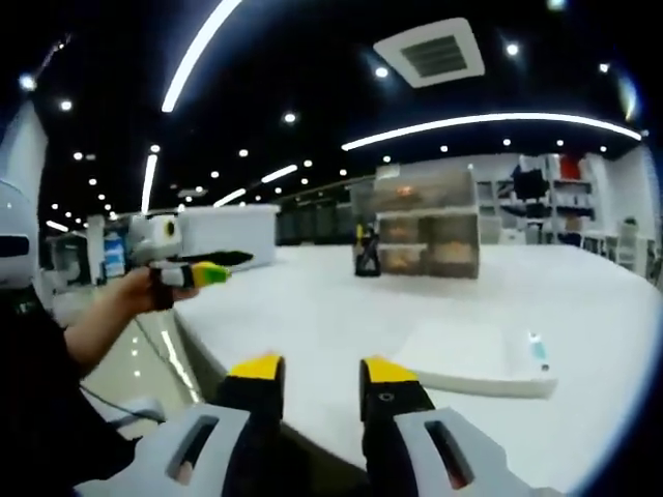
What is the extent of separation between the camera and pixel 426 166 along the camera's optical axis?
4.761 metres

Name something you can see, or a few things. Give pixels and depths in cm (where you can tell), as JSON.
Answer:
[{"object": "large box", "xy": [228, 235], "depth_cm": 74.6}, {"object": "pen", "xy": [537, 350]}, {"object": "notebook", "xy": [471, 364], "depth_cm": 12.6}]

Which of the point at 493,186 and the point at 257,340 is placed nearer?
the point at 257,340

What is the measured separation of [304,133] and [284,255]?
131.09 inches

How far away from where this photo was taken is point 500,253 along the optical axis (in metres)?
0.637

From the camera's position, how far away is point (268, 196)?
19.653 ft

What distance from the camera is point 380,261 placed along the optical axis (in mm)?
509

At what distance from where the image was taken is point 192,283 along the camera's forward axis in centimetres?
22.6

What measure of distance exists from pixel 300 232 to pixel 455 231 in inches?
235.50

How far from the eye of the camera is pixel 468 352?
0.143 meters

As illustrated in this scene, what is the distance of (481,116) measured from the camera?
2296 mm

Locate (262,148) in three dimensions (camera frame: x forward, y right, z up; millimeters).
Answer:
(4106, -1335, 2279)

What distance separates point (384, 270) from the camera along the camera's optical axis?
0.500m

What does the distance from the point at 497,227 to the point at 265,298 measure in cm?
210.4

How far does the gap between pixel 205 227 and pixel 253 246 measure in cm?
21.6

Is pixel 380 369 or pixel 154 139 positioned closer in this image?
pixel 380 369

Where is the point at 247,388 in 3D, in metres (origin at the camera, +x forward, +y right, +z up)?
(0.072, -0.032, -0.053)

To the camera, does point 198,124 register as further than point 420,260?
Yes
